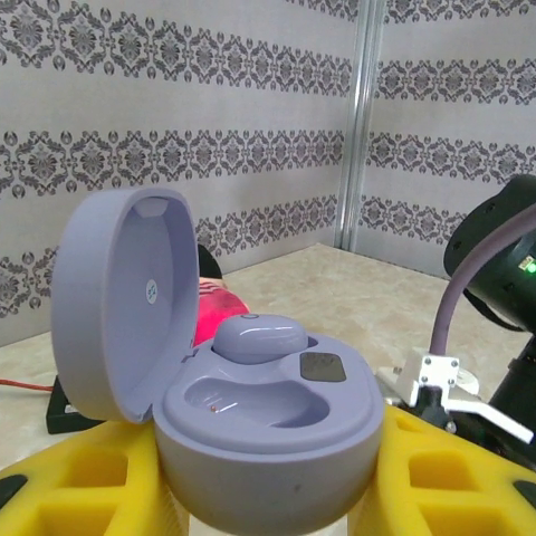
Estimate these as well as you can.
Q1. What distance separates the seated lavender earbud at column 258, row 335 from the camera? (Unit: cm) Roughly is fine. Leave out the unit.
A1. 9

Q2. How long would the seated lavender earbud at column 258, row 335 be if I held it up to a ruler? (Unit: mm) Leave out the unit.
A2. 20

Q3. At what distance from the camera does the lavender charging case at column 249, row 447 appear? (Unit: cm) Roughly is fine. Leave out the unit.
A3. 6

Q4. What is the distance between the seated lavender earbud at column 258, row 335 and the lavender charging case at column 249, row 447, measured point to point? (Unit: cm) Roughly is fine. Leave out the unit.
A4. 3

